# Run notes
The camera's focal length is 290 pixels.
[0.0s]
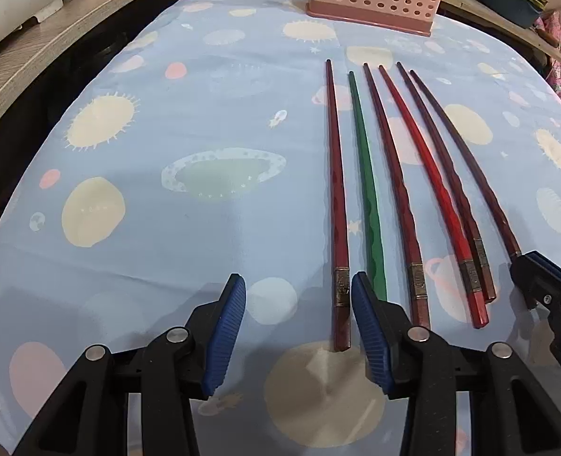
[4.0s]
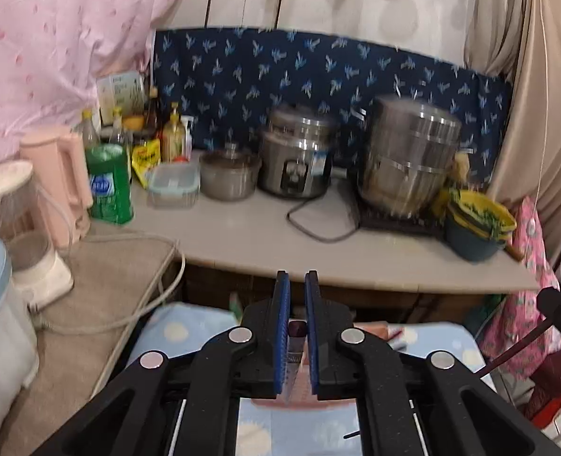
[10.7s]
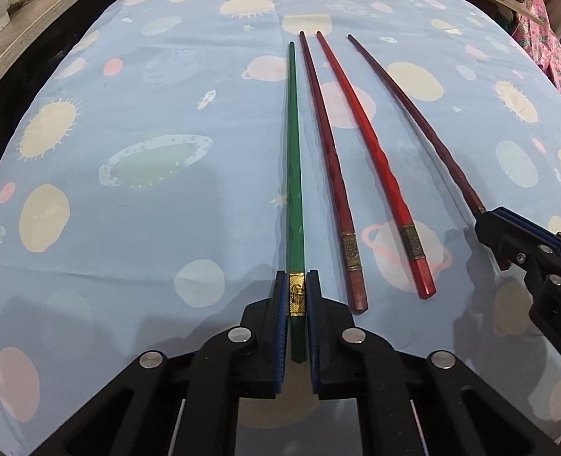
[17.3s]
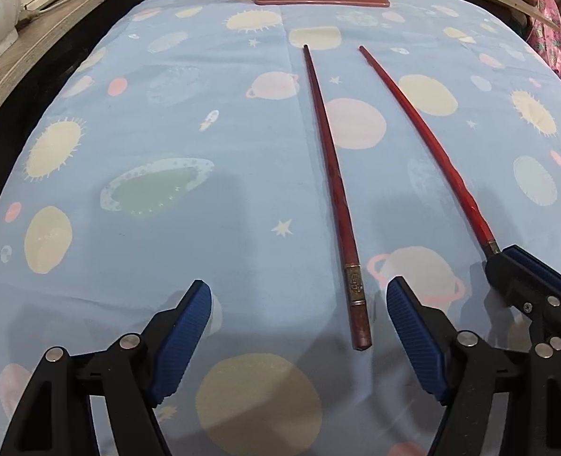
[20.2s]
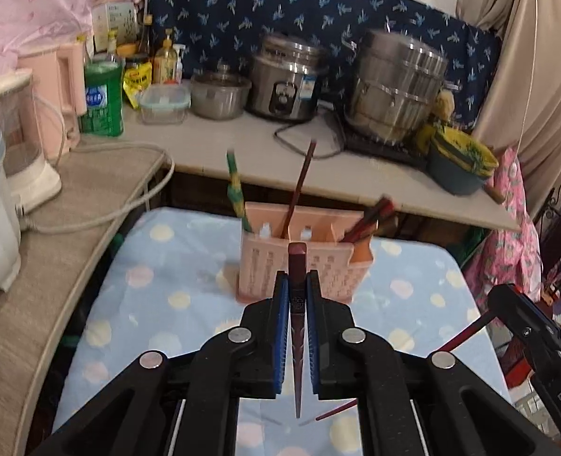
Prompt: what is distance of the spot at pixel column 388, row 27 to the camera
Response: Roughly 83.5 cm.

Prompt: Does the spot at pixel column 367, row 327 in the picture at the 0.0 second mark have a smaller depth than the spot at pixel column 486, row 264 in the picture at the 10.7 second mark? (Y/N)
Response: Y.

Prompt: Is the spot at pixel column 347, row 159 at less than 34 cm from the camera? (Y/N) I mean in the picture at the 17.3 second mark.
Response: Y.

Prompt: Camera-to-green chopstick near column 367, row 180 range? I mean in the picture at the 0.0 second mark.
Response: Roughly 16.8 cm.

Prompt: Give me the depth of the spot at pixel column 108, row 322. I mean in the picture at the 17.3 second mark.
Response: Roughly 12.6 cm.

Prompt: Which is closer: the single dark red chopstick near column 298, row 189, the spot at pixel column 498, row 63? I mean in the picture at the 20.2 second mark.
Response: The single dark red chopstick near column 298, row 189.

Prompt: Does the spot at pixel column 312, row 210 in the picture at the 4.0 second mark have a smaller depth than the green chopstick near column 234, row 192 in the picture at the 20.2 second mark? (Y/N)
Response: N.

